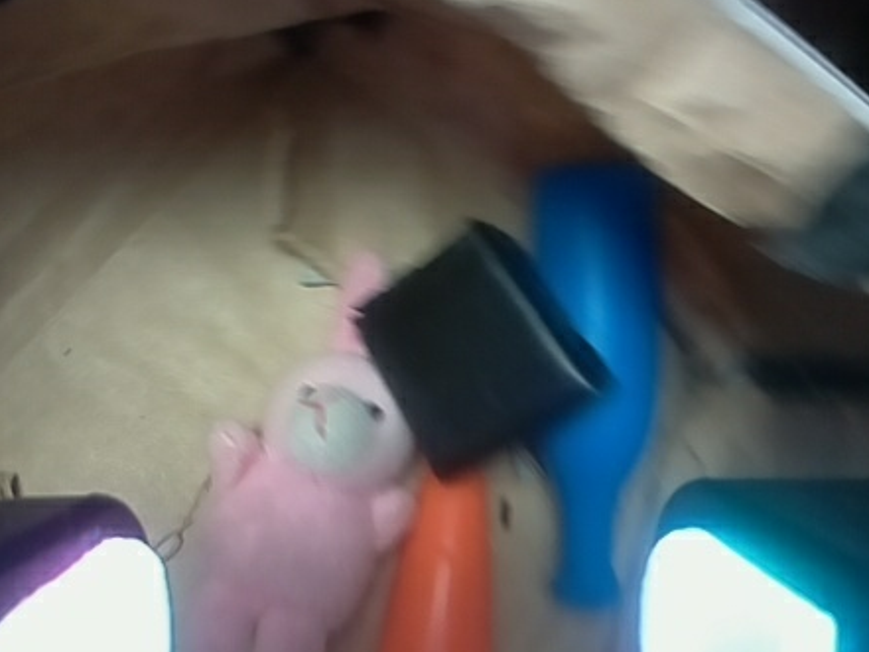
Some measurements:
sensor-to-orange carrot distance - 15.1 cm
the black box physical width - 4.4 cm
the pink bunny distance from viewpoint - 14.3 cm
